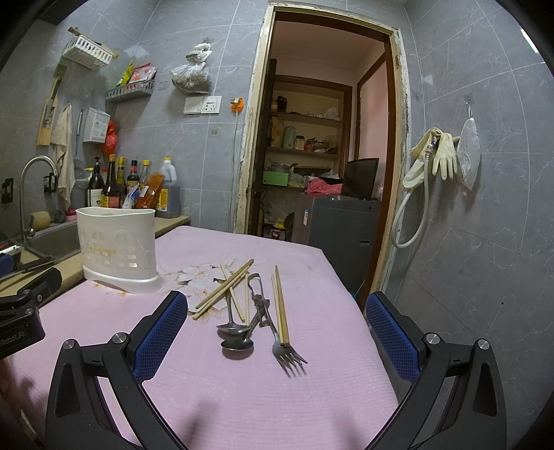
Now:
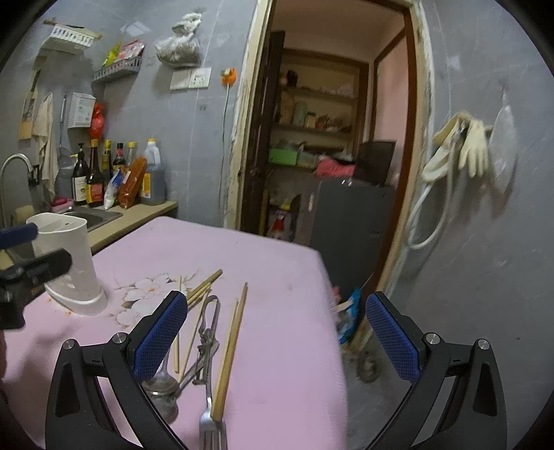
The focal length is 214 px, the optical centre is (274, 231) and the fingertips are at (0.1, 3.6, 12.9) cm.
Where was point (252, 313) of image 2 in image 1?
[286, 284]
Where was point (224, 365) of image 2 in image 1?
[279, 313]
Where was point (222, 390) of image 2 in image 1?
[285, 325]
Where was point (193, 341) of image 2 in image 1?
[248, 302]
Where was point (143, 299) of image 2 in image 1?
[196, 279]
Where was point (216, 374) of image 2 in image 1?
[276, 318]
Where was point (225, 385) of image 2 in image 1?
[285, 322]
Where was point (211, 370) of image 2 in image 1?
[270, 317]
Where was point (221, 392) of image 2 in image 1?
[285, 326]
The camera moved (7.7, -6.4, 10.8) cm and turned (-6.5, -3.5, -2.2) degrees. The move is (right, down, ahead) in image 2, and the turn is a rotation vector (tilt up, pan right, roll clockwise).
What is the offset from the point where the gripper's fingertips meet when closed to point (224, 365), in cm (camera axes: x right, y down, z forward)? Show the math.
Same point in image 1: (279, 313)
Lens distortion: too large to triangulate
Depth by eye ≈ 19.2 cm
Right of the camera ≈ -5.5 cm
Down from the camera ≈ 14.5 cm
From the fingertips = (right, down, depth) − fingertips = (-5.5, 14.5, 19.2) − (0.1, 3.6, 12.9) = (-5.6, 10.9, 6.3) cm
Between the fingers? no
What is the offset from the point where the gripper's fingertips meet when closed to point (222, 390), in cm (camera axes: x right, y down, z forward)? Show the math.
Same point in image 1: (285, 325)
Lens distortion: too large to triangulate
Depth by eye ≈ 16.1 cm
Right of the camera ≈ -5.1 cm
Down from the camera ≈ 15.6 cm
From the fingertips = (right, down, depth) − fingertips = (-5.1, 15.6, 16.1) − (0.1, 3.6, 12.9) = (-5.2, 12.0, 3.2) cm
Between the fingers? no
